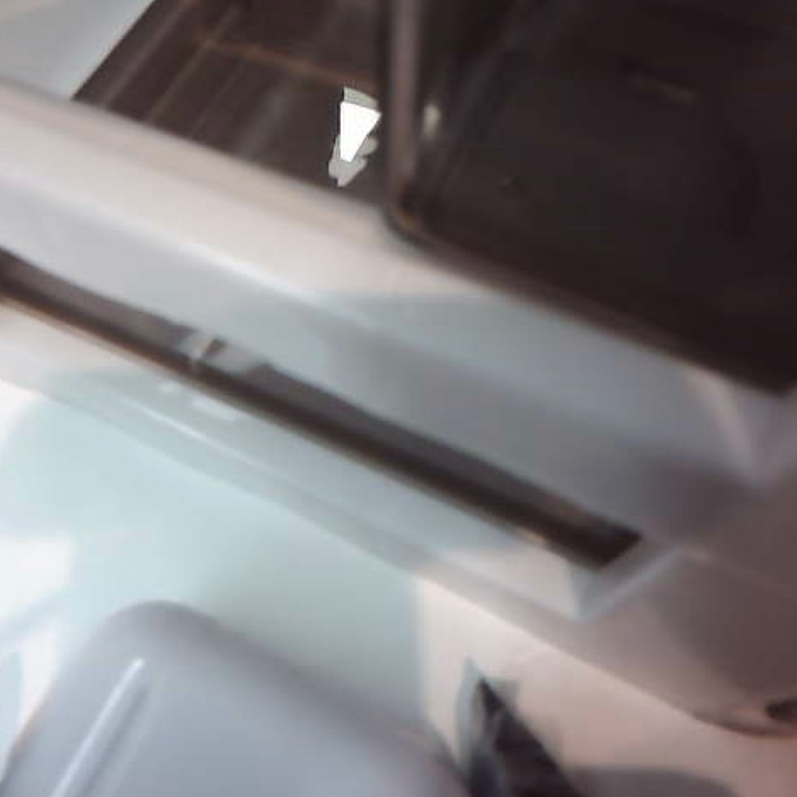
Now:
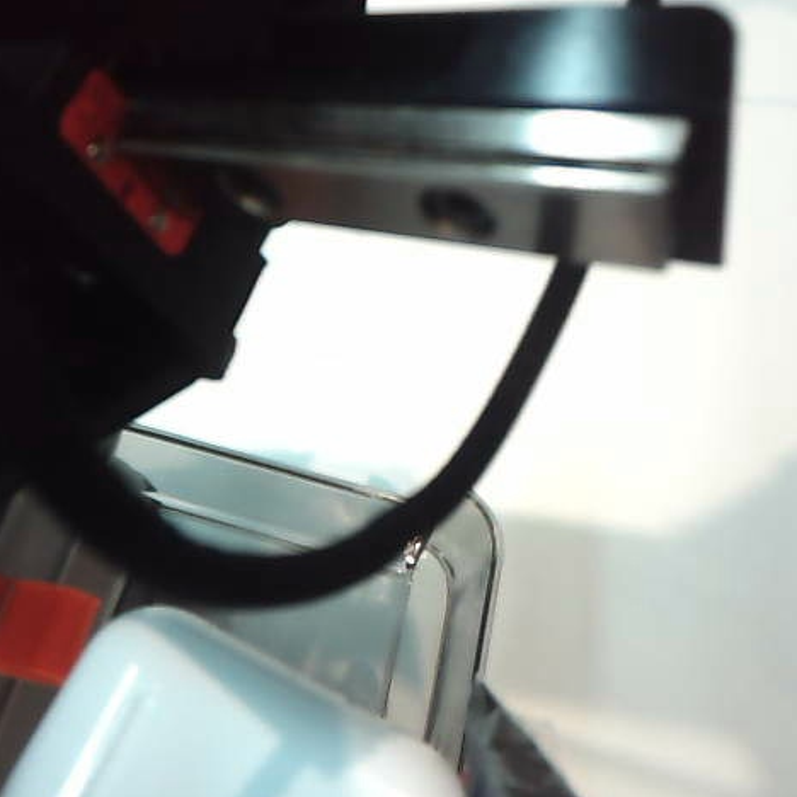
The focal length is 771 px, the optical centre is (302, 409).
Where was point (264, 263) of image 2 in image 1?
moved
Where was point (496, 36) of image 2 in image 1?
moved
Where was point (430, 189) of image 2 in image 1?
moved
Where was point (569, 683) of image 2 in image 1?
out of view
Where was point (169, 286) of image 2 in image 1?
moved
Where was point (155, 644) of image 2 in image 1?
moved
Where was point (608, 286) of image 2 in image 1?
out of view
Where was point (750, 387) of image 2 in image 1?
out of view
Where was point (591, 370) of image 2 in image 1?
out of view
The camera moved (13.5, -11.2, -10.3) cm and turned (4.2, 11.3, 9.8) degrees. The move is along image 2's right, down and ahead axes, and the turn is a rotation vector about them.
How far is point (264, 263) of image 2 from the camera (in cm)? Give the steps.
Match in image 1: it moved, so can't triangulate
Depth ≈ 10.3 cm
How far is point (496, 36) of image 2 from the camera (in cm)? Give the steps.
Match in image 1: it moved, so can't triangulate
Depth ≈ 7.0 cm
